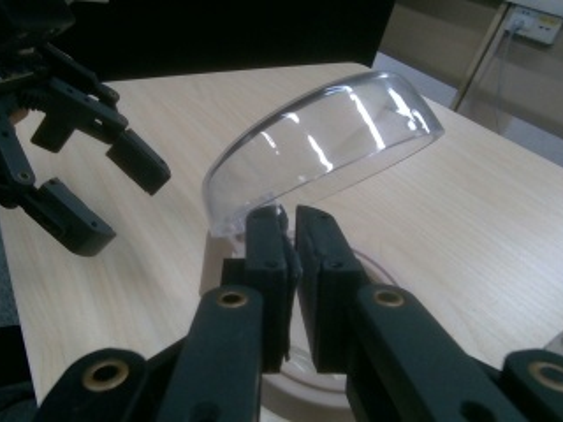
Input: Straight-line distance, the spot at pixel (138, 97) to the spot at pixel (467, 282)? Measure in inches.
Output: Around 15.7in.
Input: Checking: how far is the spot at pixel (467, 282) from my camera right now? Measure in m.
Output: Estimated at 0.311m.
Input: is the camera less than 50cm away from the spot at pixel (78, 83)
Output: yes
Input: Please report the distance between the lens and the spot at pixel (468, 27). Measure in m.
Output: About 1.645m.
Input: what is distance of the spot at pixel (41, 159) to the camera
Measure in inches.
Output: Looks like 12.9in.
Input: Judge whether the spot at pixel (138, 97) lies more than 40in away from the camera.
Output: no
